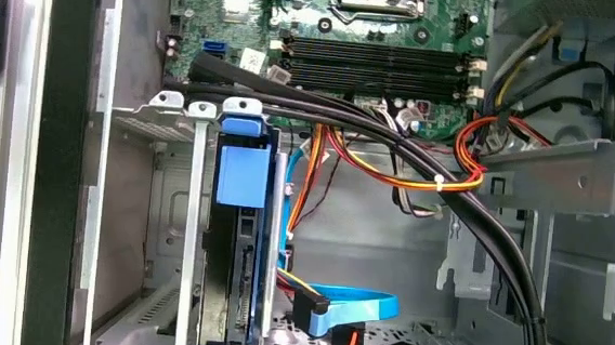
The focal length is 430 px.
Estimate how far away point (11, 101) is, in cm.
35.4
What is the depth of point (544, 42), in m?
0.31
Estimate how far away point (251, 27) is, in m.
0.33
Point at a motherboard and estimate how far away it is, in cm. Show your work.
Location: (356, 14)
Opposite edges: (171, 15), (485, 36)
Apparent size = sqrt((485 - 171)**2 + (36 - 15)**2) = 315 px
Actual size ~ 24.2 cm
Distance = focal length * actual size / apparent size = 430 * 24.2 / 315 = 33.0 cm
